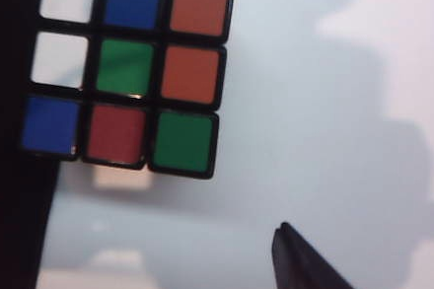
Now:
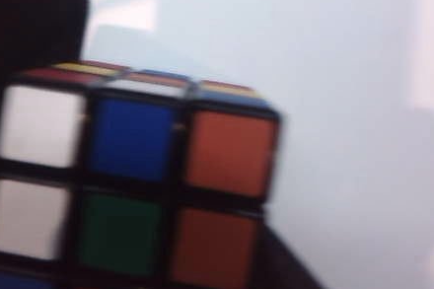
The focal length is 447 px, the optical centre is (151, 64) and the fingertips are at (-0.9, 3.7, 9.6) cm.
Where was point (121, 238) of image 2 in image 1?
[125, 70]
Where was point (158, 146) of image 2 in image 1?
[149, 5]
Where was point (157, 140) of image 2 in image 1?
[149, 1]
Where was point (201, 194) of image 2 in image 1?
[181, 36]
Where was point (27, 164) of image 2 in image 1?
[60, 21]
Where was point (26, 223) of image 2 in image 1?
[58, 62]
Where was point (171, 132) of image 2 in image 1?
out of view
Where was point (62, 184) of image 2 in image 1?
[83, 34]
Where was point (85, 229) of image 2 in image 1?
[99, 65]
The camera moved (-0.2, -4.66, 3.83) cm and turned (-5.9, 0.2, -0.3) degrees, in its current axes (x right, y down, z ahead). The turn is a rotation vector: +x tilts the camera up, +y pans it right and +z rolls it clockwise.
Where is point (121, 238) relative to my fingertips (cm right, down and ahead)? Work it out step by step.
Match in image 1: (125, 70)
Lens distortion: small
Without the rotation = (125, 70) rotated by (5.9, -0.2, 0.3) degrees = (123, 24)
Shift in y = 24 − 238 = -214 px
Pixels from centre = 24 − 64 = -40 px
Depth = (focal length × move down − pixels from centre × move ahead) / shift = (447 × (-4.66) − (-40) × 3.83) / (-214) = (-2083.02 − (-153.2)) / (-214) = -1929.82 / (-214) = 9.0 cm
Right of the camera = (x − centre x) × depth / focal length = (121 − 151) × 9.0 / 447 = -0.6 cm
Down from the camera = (y − centre y) × depth / focal length = (238 − 64) × 9.0 / 447 = 3.5 cm
Offset = (right, down, depth) − fingertips = (-0.6, 3.5, 9.0) − (-0.9, 3.7, 9.6) = (0.3, -0.2, -0.6) cm
Between the fingers? yes
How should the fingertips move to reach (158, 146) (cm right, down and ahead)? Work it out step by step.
Match in image 1: (149, 5)
Lens distortion: small
Without the rotation = (149, 5) rotated by (5.9, -0.2, 0.3) degrees = (148, -43)
Shift in y = -43 − 146 = -189 px
Pixels from centre = -43 − 64 = -107 px
Depth = (focal length × move down − pixels from centre × move ahead) / shift = (447 × (-4.66) − (-107) × 3.83) / (-189) = (-2083.02 − (-409.81)) / (-189) = -1673.21 / (-189) = 8.9 cm
Right of the camera = (x − centre x) × depth / focal length = (158 − 151) × 8.9 / 447 = 0.1 cm
Down from the camera = (y − centre y) × depth / focal length = (146 − 64) × 8.9 / 447 = 1.6 cm
Offset = (right, down, depth) − fingertips = (0.1, 1.6, 8.9) − (-0.9, 3.7, 9.6) = (1.0, -2.1, -0.7) cm
Between the fingers? no
